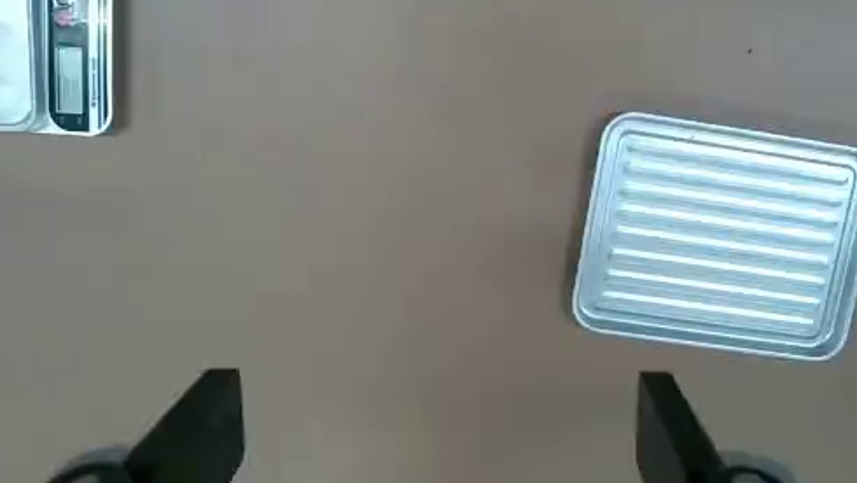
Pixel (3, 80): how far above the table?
It's 19 millimetres up.

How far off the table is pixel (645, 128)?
Its height is 15 millimetres.

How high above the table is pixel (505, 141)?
It's 0 millimetres up.

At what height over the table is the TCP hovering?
I'd estimate 443 millimetres.

